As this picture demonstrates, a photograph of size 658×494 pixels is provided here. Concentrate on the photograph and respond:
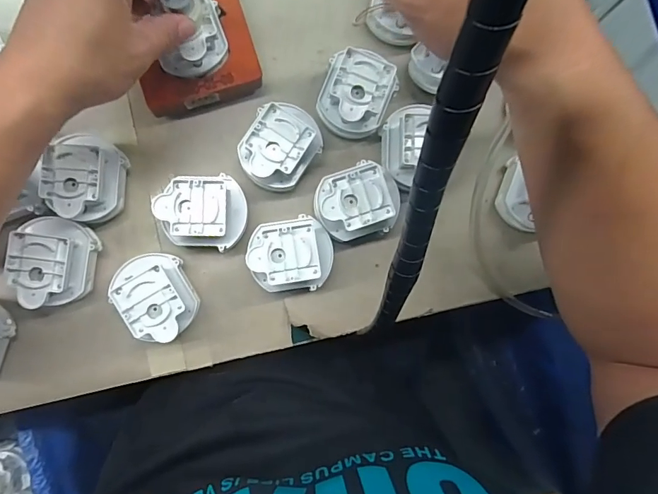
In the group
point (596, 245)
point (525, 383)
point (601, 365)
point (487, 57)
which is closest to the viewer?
point (487, 57)

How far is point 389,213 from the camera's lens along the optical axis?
13.87 inches

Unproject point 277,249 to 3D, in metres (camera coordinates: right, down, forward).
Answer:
(-0.042, 0.002, 0.334)

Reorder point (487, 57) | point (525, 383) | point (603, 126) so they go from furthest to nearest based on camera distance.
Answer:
point (525, 383) → point (603, 126) → point (487, 57)

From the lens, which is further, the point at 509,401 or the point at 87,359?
the point at 509,401

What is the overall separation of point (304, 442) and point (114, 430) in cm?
43.1

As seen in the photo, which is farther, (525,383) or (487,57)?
(525,383)

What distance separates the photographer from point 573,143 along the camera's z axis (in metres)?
0.213

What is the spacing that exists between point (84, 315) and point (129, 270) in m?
0.068

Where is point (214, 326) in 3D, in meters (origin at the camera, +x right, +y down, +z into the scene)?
(-0.103, 0.070, 0.372)

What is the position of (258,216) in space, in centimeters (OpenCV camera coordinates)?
(-6.6, -2.7, 38.6)

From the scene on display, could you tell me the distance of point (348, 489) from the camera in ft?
0.746

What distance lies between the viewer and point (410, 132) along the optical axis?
1.161ft

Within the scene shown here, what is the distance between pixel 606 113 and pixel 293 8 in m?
0.291

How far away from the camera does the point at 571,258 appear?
0.891 ft

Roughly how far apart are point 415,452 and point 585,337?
0.145m

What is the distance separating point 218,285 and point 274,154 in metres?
0.126

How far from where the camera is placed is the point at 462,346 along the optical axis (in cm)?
92.4

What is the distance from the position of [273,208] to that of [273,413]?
0.578ft

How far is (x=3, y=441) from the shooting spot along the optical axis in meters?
0.580

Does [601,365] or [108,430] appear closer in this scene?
[601,365]

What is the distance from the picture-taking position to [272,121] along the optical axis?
0.339 meters

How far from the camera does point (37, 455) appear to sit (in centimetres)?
50.0
